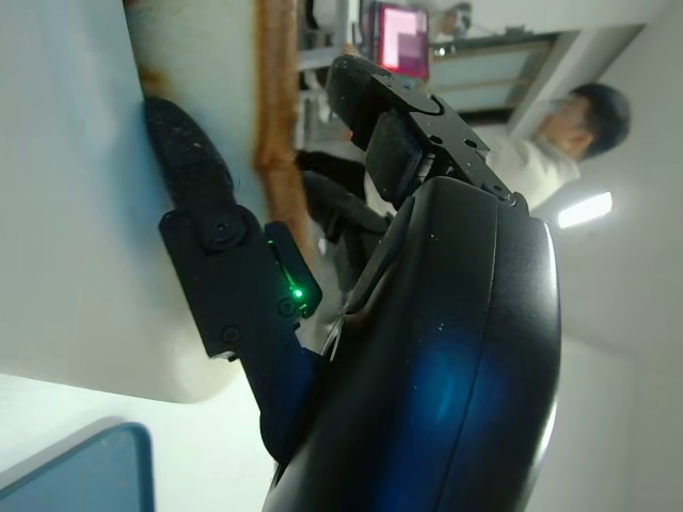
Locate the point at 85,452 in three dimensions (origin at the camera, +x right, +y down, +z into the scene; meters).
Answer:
(-0.175, 0.145, 0.225)

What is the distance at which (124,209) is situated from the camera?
0.086 m

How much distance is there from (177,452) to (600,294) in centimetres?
317.4

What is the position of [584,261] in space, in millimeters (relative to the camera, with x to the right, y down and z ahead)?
(2138, 95, 2673)

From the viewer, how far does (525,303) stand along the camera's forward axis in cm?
6.0

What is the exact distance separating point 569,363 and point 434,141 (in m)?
3.253

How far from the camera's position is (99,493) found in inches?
9.17

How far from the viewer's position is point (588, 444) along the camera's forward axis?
2.307 m

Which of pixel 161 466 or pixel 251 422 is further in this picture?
pixel 251 422

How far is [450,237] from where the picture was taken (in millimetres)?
65

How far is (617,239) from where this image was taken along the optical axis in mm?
2430

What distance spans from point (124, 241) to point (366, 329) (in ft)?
0.237

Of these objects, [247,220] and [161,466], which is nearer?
[247,220]

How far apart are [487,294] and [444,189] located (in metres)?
0.026

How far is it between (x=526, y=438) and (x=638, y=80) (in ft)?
11.738

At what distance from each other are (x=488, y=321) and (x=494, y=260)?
0.044ft

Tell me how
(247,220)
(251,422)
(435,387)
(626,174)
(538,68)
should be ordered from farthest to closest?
1. (538,68)
2. (626,174)
3. (251,422)
4. (247,220)
5. (435,387)

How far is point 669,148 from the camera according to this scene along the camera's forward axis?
2113mm

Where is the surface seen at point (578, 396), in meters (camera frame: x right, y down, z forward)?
(1.924, 1.125, 2.441)

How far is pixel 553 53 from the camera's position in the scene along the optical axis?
9.914 ft

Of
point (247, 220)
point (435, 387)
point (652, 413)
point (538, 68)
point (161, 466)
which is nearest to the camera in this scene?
point (435, 387)

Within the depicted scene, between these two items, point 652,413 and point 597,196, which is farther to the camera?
point 597,196

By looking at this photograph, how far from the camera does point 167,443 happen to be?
0.304m
